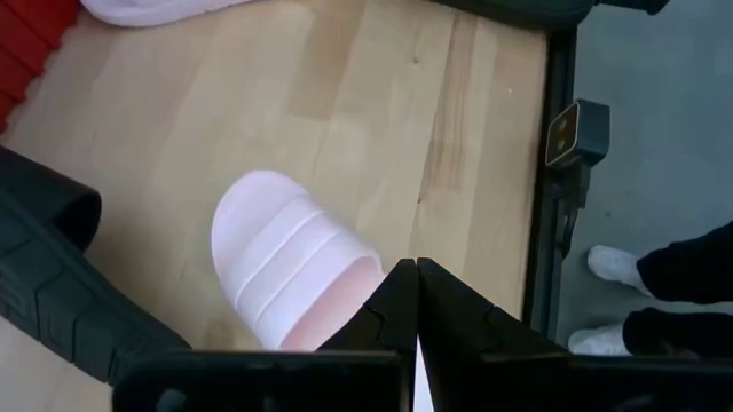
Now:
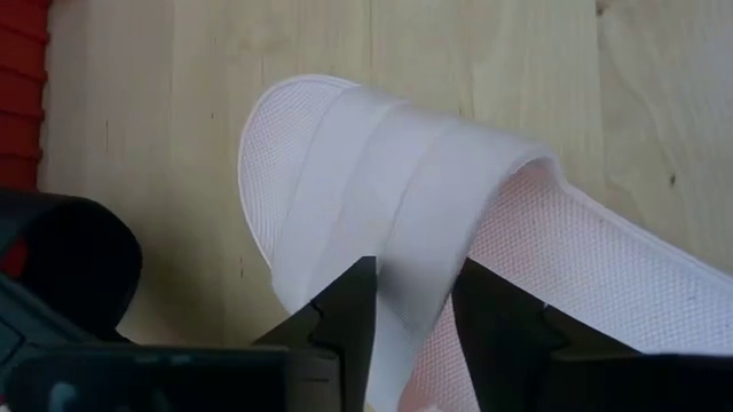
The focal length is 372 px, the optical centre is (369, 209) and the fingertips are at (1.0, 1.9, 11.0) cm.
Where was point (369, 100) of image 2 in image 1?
[311, 204]
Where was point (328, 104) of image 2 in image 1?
[289, 198]
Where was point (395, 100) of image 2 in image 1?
[323, 209]
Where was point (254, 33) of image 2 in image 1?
[246, 131]
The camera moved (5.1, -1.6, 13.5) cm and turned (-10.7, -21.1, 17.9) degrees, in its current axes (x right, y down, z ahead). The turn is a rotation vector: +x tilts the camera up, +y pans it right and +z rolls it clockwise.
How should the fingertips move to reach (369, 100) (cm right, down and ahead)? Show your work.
Match in image 1: (311, 204)
Lens distortion: small
Corrected for the turn = (311, 204) rotated by (10.7, 21.1, -17.9) degrees = (438, 130)
Disparity in x = 438 - 369 = 69 px
Pixels from centre = 438 - 369 = 69 px
Depth = (focal length × move right - pixels from centre × move ahead) / disparity = (372 × 5.1 - 69 × 13.5) / 69 = (1897.2 - 931.5) / 69 = 965.7 / 69 = 14.0 cm
Right of the camera = (x - centre x) × depth / focal length = (369 - 369) × 14.0 / 372 = 0.0 cm
Down from the camera = (y - centre y) × depth / focal length = (100 - 209) × 14.0 / 372 = -4.1 cm
Offset = (right, down, depth) - fingertips = (0.0, -4.1, 14.0) - (1.0, 1.9, 11.0) = (-1.0, -6.0, 3.0) cm
Between the fingers? no
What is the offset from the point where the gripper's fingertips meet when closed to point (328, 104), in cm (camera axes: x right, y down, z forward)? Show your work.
Match in image 1: (289, 198)
Lens distortion: small
Corrected for the turn = (289, 198) rotated by (10.7, 21.1, -17.9) degrees = (415, 132)
Disparity in x = 415 - 328 = 87 px
Pixels from centre = 415 - 369 = 46 px
Depth = (focal length × move right - pixels from centre × move ahead) / disparity = (372 × 5.1 - 46 × 13.5) / 87 = (1897.2 - 621) / 87 = 1276.2 / 87 = 14.7 cm
Right of the camera = (x - centre x) × depth / focal length = (328 - 369) × 14.7 / 372 = -1.6 cm
Down from the camera = (y - centre y) × depth / focal length = (104 - 209) × 14.7 / 372 = -4.1 cm
Offset = (right, down, depth) - fingertips = (-1.6, -4.1, 14.7) - (1.0, 1.9, 11.0) = (-2.6, -6.0, 3.7) cm
Between the fingers? no
